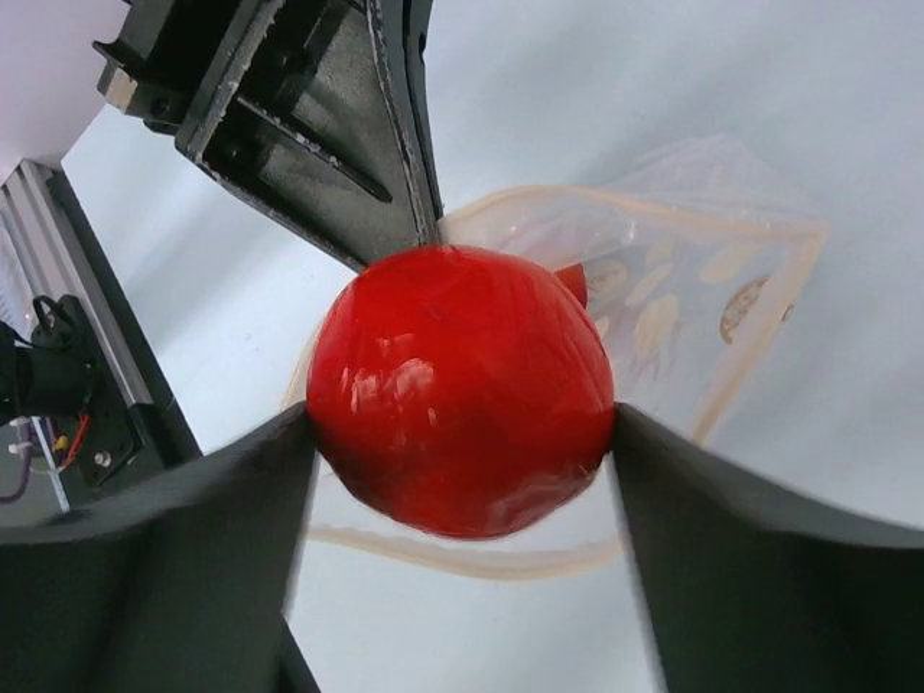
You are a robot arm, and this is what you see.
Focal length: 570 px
distance from camera to the zipper at (x=477, y=558) (mm): 389
point-to-point distance the glossy red fruit at (x=462, y=361)–the zipper at (x=477, y=558) (mm): 311
estimated width of the glossy red fruit at (x=462, y=361) (mm): 71
